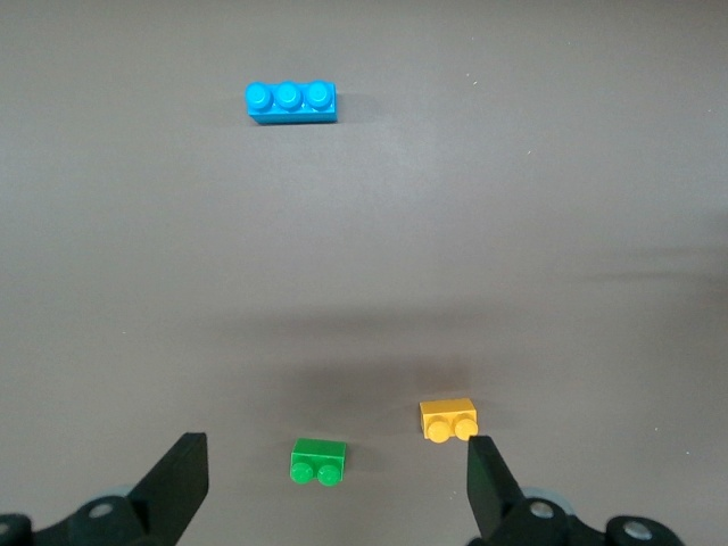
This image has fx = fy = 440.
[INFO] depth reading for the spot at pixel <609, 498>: 568 millimetres
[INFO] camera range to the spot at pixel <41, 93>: 502 millimetres
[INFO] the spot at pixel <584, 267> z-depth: 528 millimetres
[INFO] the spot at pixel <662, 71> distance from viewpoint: 500 millimetres
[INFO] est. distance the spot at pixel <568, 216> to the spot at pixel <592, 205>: 31 millimetres
